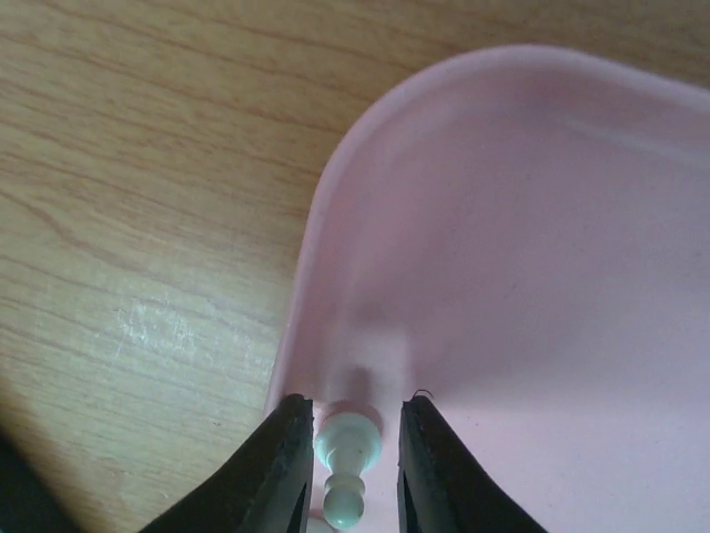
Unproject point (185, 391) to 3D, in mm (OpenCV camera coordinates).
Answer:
(-43, 31, 108)

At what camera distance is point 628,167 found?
82 mm

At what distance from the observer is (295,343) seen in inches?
3.85

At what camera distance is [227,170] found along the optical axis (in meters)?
0.089

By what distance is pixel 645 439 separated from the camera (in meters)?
0.103

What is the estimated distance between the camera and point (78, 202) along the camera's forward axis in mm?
93

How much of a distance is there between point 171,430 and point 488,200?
9.7cm

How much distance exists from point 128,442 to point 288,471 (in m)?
0.069

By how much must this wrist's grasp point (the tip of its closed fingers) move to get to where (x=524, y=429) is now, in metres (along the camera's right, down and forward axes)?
(0.039, 0.005, 0.008)

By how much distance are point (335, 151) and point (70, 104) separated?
0.180 ft

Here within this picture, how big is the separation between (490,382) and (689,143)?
0.200ft

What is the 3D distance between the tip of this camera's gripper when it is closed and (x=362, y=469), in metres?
0.012

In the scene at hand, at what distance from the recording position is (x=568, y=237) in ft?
0.285

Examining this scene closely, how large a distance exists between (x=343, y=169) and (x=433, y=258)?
0.088 ft

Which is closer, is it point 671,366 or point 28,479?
point 671,366

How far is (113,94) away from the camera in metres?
0.085

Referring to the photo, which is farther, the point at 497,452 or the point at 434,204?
the point at 497,452

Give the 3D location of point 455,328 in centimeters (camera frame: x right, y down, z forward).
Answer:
(2.2, 1.4, 9.5)

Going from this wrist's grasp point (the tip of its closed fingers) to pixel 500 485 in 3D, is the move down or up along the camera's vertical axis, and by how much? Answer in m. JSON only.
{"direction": "down", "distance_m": 0.022}

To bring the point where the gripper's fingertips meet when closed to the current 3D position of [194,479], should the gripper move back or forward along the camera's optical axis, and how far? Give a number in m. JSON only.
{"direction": "forward", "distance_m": 0.023}

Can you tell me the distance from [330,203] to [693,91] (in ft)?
0.204

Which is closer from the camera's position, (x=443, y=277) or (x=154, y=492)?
(x=443, y=277)

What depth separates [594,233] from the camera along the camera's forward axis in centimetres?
8.6

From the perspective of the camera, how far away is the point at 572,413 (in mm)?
101

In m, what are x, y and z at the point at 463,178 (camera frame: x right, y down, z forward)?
(0.021, -0.017, 0.084)
